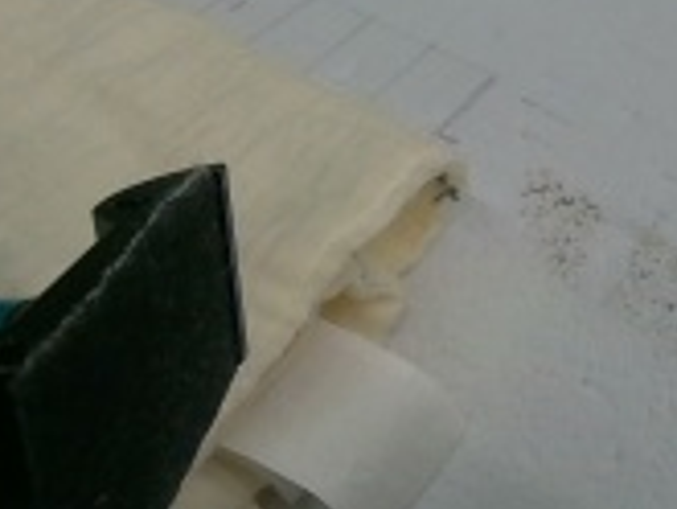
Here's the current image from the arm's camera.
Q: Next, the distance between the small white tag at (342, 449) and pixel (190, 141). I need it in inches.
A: 2.6 inches.
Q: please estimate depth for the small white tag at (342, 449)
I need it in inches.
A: 5.9 inches.
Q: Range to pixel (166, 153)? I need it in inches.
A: 6.9 inches.
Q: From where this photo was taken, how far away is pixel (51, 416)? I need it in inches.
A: 2.8 inches.
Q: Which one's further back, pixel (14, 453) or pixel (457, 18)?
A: Pixel (457, 18).
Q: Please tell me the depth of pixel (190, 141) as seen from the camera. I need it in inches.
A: 7.0 inches.
